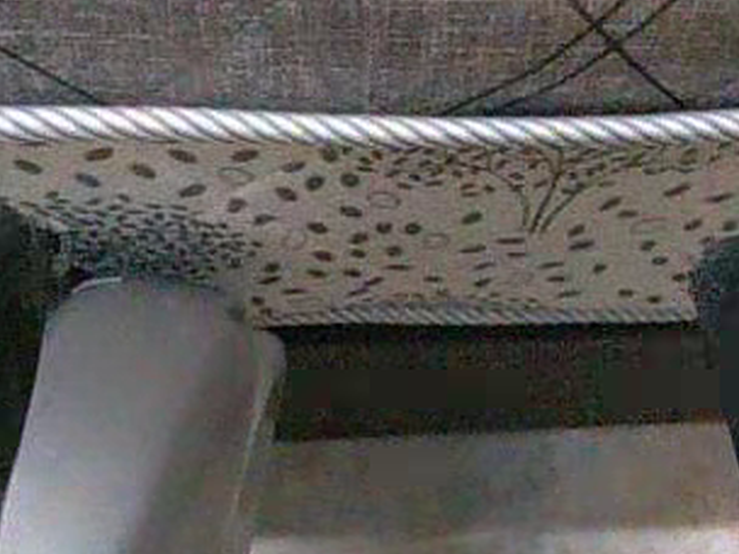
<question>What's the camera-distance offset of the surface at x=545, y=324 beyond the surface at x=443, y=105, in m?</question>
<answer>approximately 0.171m</answer>
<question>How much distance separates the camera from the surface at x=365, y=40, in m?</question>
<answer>approximately 0.233m</answer>
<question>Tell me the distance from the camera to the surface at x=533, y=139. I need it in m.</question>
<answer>approximately 0.270m</answer>
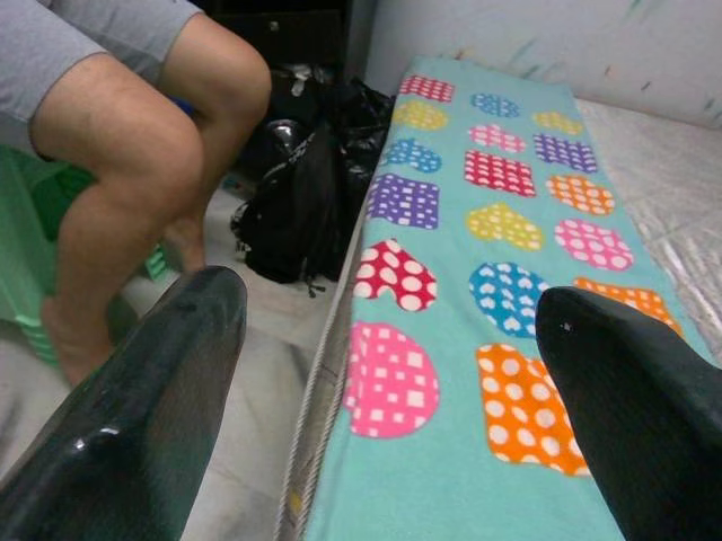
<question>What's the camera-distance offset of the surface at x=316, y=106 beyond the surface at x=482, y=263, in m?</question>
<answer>approximately 0.450m</answer>
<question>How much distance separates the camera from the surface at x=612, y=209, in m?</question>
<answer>approximately 0.843m</answer>
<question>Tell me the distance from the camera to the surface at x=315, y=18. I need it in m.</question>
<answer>approximately 0.984m</answer>
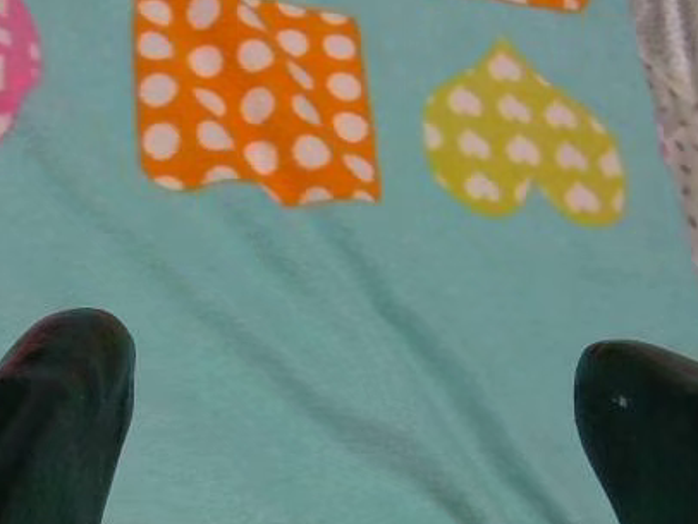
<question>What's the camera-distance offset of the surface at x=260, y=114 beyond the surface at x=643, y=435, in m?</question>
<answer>approximately 0.279m</answer>
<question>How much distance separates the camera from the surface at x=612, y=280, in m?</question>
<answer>approximately 0.388m</answer>
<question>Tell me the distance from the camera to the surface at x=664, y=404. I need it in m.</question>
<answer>approximately 0.081m</answer>
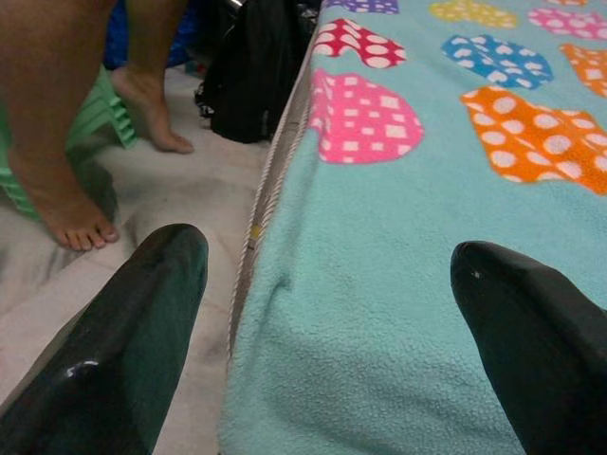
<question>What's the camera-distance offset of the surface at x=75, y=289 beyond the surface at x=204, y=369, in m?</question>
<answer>approximately 0.096m</answer>
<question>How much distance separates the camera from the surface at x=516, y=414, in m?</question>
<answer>approximately 0.075m</answer>
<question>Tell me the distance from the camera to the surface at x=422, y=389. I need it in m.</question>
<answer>approximately 0.184m</answer>
